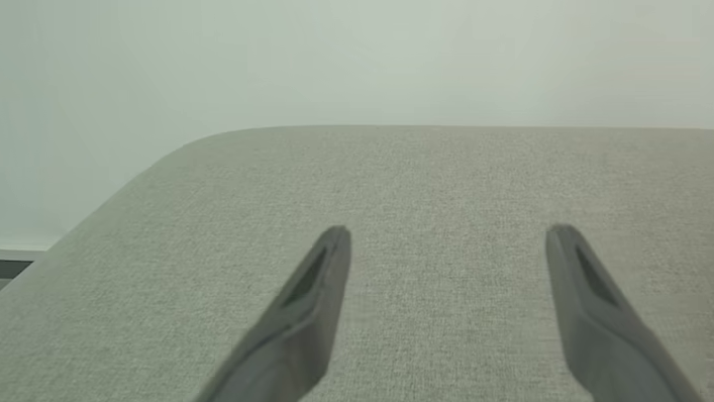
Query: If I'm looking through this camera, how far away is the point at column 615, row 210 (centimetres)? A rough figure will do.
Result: 30cm
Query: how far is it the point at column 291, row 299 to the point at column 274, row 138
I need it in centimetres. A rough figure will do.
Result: 43cm
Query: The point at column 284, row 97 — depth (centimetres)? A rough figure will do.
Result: 69cm
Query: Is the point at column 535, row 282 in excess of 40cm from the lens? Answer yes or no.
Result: no
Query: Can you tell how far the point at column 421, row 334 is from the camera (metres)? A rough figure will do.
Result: 0.24m
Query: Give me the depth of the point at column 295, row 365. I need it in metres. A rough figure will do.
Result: 0.08m
